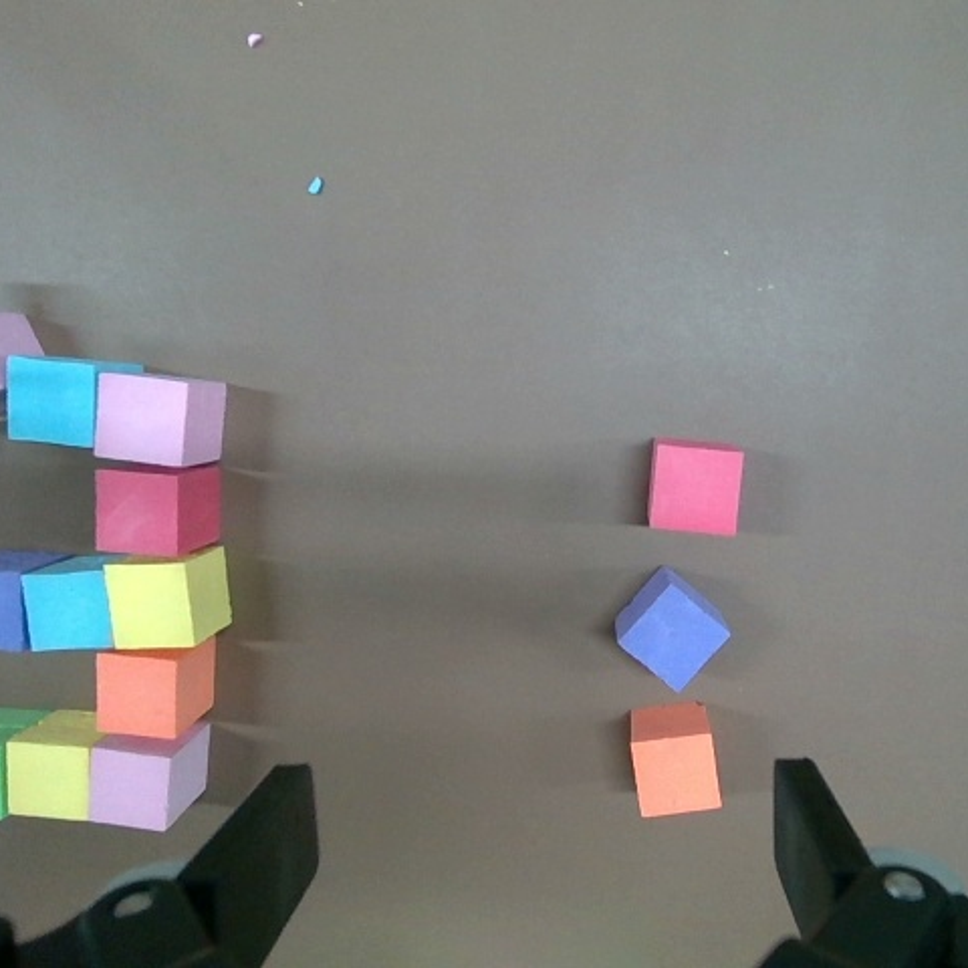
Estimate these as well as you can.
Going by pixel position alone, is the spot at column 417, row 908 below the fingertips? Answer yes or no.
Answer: Yes.
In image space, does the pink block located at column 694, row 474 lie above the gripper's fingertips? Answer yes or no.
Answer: Yes.
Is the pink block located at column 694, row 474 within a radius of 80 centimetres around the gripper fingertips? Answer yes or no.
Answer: Yes.
